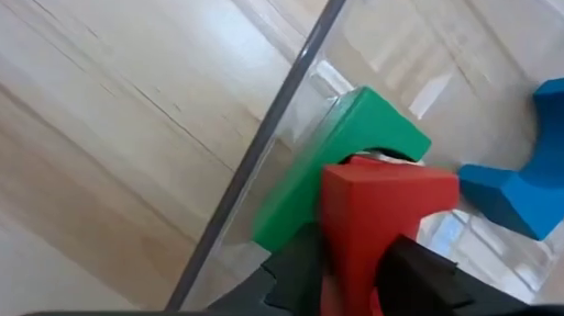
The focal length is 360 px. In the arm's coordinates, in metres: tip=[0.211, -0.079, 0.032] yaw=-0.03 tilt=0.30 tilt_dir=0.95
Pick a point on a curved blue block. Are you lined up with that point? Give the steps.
Curved blue block: pixel (557, 153)
Going straight down, the gripper lands at: (352, 236)
Error right in the image: about 0.098 m
Error up in the image: about 0.024 m
Image right, in the arm's axes = (cos(yaw), sin(yaw)) = (cos(-0.03), sin(-0.03)) = (1.000, -0.030)
Image up, in the arm's axes = (-sin(yaw), cos(yaw)) = (0.030, 1.000)
Move = error right * image right + error up * image up = 0.098 * (1.000, -0.030) + 0.024 * (0.030, 1.000) = (0.099, 0.021) m
New position = tip + move = (0.211, -0.079) + (0.099, 0.021) = (0.310, -0.058) m
Distance to move = sqrt(0.099^2 + 0.021^2) = 0.101 m
Lined up (within 0.02 m)? 0.101 >= 0.02, so no
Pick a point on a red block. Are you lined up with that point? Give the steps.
Red block: pixel (371, 240)
Going straight down, the gripper lands at: (352, 236)
Error right in the image: about -0.001 m
Error up in the image: about 0.006 m
Image right, in the arm's axes = (cos(yaw), sin(yaw)) = (cos(-0.03), sin(-0.03)) = (1.000, -0.030)
Image up, in the arm's axes = (-sin(yaw), cos(yaw)) = (0.030, 1.000)
Move = error right * image right + error up * image up = -0.001 * (1.000, -0.030) + 0.006 * (0.030, 1.000) = (-0.001, 0.006) m
New position = tip + move = (0.211, -0.079) + (-0.001, 0.006) = (0.210, -0.073) m
Distance to move = sqrt((-0.001)^2 + 0.006^2) = 0.006 m
Lined up (within 0.02 m)? 0.006 < 0.02, so yes
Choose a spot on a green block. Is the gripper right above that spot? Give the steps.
Green block: pixel (338, 133)
Going straight down, the gripper lands at: (352, 236)
Error right in the image: about -0.003 m
Error up in the image: about 0.032 m
Image right, in the arm's axes = (cos(yaw), sin(yaw)) = (cos(-0.03), sin(-0.03)) = (1.000, -0.030)
Image up, in the arm's axes = (-sin(yaw), cos(yaw)) = (0.030, 1.000)
Move = error right * image right + error up * image up = -0.003 * (1.000, -0.030) + 0.032 * (0.030, 1.000) = (-0.002, 0.032) m
New position = tip + move = (0.211, -0.079) + (-0.002, 0.032) = (0.209, -0.047) m
Distance to move = sqrt((-0.002)^2 + 0.032^2) = 0.032 m
Lined up (within 0.02 m)? 0.032 >= 0.02, so no
